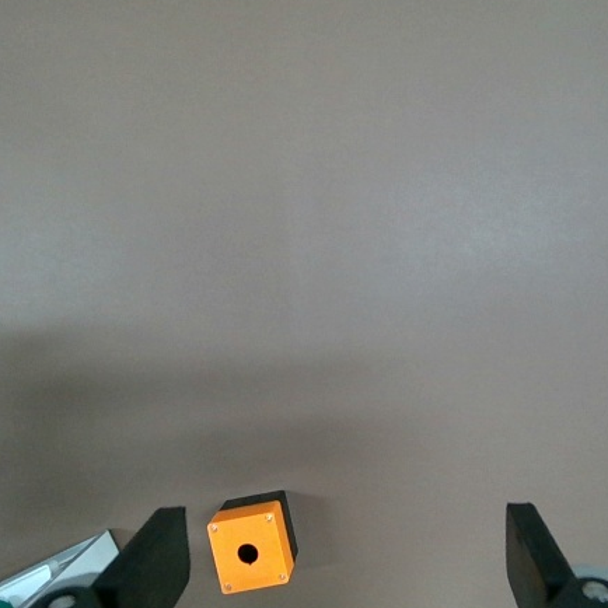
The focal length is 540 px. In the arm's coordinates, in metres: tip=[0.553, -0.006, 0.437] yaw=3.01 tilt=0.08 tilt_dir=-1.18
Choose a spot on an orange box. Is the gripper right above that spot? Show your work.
Orange box: at (250, 533)
Spot straight below the gripper: (385, 352)
Error right in the image ~ -0.141 m
Error up in the image ~ -0.180 m
Image right, in the arm's axes = (cos(yaw), sin(yaw)) = (cos(3.01), sin(3.01)) = (-0.991, 0.131)
Image up, in the arm's axes = (-sin(yaw), cos(yaw)) = (-0.131, -0.991)
Move = error right * image right + error up * image up = -0.141 * (-0.991, 0.131) + (-0.180) * (-0.131, -0.991) = (0.163, 0.160) m
Target = tip + move = (0.553, -0.006) + (0.163, 0.160) = (0.716, 0.154) m
Distance to move = sqrt(0.163**2 + 0.160**2) = 0.228 m
Lined up (within 0.02 m)? 0.228 >= 0.02, so no
